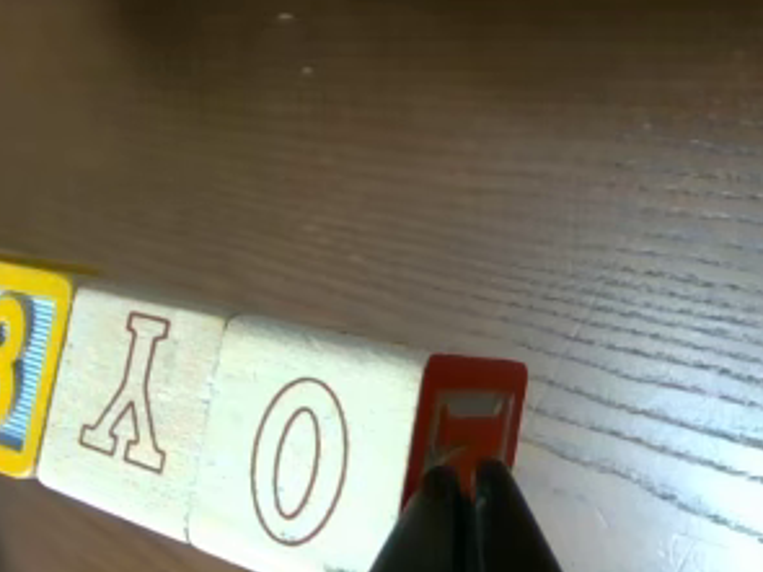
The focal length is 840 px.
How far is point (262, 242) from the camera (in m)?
0.274
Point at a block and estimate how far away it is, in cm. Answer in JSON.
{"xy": [143, 342], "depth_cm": 12.4}
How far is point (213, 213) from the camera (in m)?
0.286
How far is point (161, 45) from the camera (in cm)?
28.5
